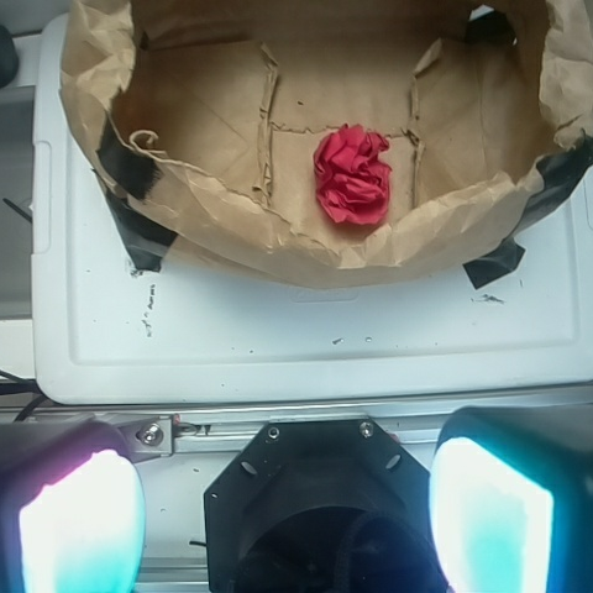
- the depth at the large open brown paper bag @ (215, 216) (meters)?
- roughly 0.169 m
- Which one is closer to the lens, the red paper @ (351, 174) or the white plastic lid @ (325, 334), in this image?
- the red paper
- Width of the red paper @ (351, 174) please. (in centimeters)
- roughly 5.1 cm
